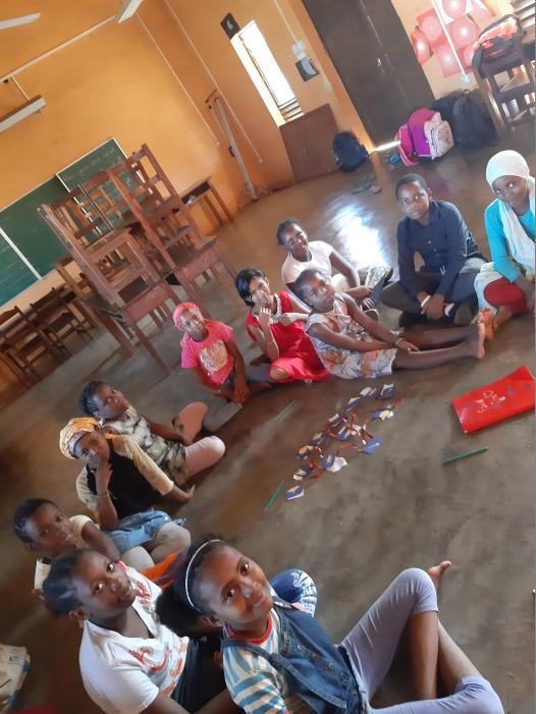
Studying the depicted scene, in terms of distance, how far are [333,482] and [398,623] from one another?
1.11m

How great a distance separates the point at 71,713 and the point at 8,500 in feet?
9.12

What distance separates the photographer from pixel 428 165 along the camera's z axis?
6133mm

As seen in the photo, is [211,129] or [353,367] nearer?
[353,367]

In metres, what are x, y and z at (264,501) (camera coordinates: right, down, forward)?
(-0.02, 0.81, 2.98)

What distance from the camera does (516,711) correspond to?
5.04 ft

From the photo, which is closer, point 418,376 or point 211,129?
point 418,376

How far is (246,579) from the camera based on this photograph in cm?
137

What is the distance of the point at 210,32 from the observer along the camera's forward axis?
9320 mm

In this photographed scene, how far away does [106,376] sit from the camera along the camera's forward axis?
20.5 ft

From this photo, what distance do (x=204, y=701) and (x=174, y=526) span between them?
1.15 m

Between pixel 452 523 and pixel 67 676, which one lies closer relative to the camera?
pixel 452 523

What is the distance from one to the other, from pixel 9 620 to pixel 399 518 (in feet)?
8.34

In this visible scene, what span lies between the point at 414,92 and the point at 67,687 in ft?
24.7

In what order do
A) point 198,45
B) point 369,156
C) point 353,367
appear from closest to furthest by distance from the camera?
1. point 353,367
2. point 369,156
3. point 198,45

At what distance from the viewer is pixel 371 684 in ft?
5.39

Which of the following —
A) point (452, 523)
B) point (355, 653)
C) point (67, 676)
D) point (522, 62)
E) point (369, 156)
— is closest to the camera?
point (355, 653)

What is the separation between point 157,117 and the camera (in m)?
9.78

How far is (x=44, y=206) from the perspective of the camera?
15.5ft

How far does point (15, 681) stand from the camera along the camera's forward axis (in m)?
2.70

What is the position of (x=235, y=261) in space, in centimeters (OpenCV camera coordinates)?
(-43, -128, 711)

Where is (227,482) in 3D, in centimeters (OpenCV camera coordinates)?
(-25, 78, 332)

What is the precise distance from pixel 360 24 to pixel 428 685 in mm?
7728
